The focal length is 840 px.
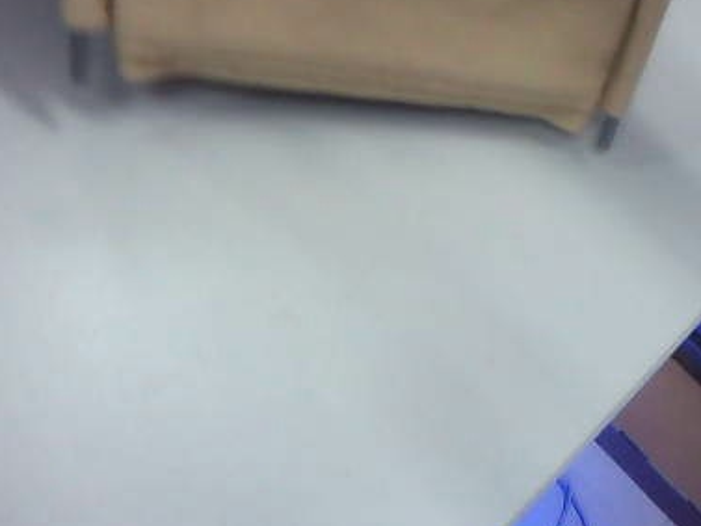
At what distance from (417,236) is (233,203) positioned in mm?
62

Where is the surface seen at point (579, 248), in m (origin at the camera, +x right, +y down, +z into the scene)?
(0.082, -0.005, 0.298)

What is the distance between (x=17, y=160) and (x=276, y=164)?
0.259 ft

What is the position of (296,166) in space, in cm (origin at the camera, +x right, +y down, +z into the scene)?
(-1.8, -3.3, 29.3)

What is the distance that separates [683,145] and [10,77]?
255mm

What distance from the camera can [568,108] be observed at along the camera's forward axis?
306 mm

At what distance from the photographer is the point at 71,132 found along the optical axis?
280 mm

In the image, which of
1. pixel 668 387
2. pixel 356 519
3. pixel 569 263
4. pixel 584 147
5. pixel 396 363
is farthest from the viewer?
pixel 668 387

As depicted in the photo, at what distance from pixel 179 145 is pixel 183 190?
0.02 m

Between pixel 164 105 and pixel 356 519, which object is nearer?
pixel 356 519

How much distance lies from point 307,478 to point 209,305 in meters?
0.06

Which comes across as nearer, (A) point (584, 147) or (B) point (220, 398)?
(B) point (220, 398)

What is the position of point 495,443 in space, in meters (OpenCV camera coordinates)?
(0.043, 0.053, 0.245)

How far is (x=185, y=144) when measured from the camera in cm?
28.8

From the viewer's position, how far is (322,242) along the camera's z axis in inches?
10.86

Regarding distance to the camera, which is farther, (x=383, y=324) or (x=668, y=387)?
(x=668, y=387)

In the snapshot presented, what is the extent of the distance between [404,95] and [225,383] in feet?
0.38

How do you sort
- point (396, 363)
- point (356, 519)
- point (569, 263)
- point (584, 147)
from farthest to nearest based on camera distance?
point (584, 147) → point (569, 263) → point (396, 363) → point (356, 519)

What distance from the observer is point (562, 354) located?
269mm

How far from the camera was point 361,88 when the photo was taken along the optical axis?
28.3cm

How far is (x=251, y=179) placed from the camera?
285 mm

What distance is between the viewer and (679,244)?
0.31 m

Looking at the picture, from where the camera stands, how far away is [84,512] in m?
0.21
